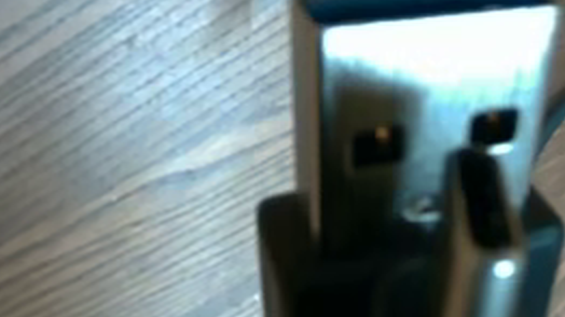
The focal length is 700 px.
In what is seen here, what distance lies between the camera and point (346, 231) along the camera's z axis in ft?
0.253

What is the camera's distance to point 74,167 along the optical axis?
1.144ft

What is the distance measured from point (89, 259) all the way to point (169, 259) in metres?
0.037

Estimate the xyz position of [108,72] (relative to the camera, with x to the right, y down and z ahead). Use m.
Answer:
(-0.080, -0.041, 0.350)

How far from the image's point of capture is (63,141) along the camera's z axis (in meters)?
0.347

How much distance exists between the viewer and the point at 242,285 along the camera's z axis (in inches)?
14.61

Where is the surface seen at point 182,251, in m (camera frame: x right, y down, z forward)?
(-0.048, 0.046, 0.363)

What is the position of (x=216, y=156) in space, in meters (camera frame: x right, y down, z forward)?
(-0.031, -0.001, 0.364)

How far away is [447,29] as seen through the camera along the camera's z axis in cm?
6.7

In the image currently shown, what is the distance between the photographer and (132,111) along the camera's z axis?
1.160 ft

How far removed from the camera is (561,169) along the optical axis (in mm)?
416

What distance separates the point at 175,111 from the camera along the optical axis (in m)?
0.358

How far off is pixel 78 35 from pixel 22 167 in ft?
0.216

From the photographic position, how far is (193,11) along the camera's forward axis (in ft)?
1.174

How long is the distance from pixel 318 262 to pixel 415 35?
27mm
